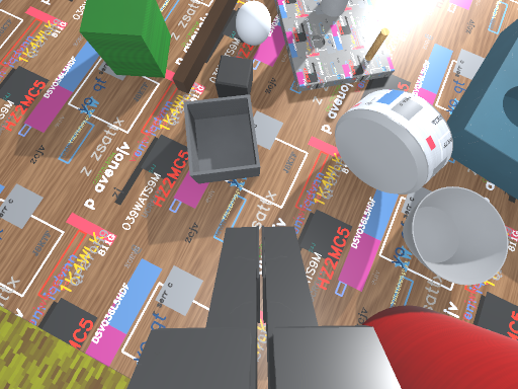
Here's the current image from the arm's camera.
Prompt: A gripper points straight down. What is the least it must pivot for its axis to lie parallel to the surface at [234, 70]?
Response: about 90 deg

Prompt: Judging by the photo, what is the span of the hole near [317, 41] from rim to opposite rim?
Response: about 0.7 inches

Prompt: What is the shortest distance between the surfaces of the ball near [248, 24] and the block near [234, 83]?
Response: about 1.3 inches

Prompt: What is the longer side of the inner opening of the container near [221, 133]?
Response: about 2.6 inches

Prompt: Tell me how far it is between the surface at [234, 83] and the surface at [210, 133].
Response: about 2.1 inches

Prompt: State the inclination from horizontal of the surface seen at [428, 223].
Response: about 0 deg

